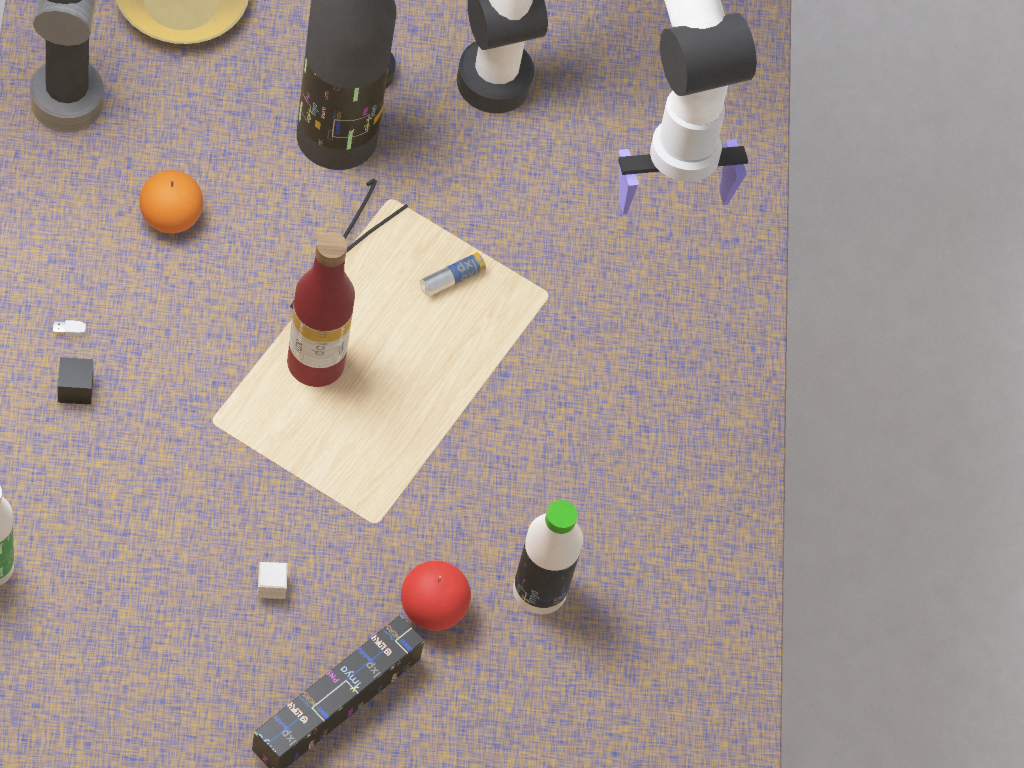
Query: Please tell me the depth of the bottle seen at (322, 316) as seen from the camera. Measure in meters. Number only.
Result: 3.26
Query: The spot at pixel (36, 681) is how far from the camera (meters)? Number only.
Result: 3.19
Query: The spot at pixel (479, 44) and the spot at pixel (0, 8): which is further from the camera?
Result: spot at pixel (0, 8)
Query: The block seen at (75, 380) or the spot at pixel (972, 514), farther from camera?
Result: spot at pixel (972, 514)
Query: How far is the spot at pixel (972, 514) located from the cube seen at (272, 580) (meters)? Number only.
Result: 1.38
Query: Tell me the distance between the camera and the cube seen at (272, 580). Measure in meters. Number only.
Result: 3.24
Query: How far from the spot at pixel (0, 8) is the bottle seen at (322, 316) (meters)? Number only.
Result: 1.45
